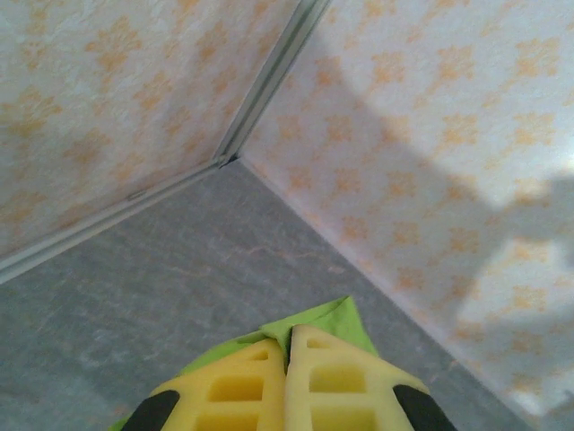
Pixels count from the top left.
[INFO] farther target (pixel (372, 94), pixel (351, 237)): pixel (351, 237)
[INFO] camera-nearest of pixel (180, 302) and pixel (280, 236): pixel (180, 302)
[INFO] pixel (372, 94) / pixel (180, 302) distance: 42.2cm
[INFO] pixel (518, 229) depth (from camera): 54.7cm
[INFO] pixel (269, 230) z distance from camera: 59.6cm
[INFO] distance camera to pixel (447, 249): 61.1cm
